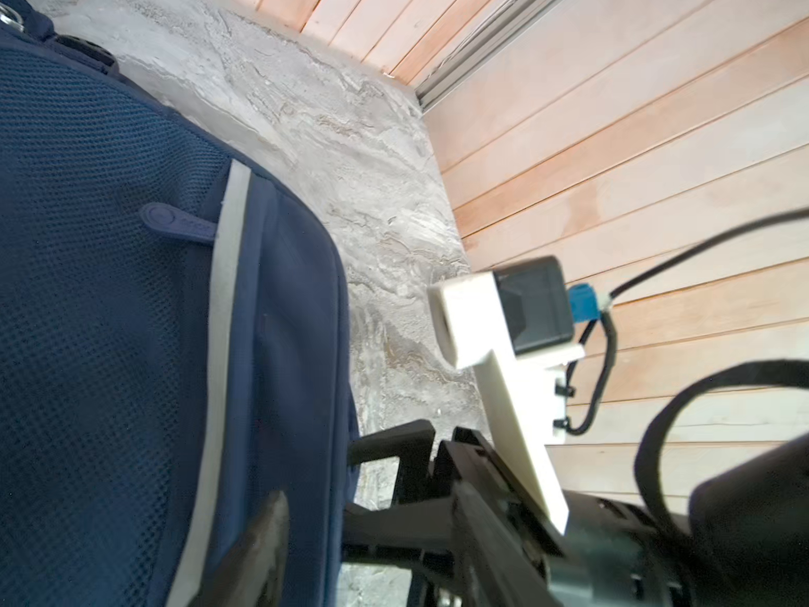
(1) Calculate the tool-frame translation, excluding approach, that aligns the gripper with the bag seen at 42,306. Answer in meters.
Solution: Move 0.112 meters to the left and 0.033 meters up.
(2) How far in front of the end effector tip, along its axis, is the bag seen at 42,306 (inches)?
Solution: Approx. 1.9 inches.
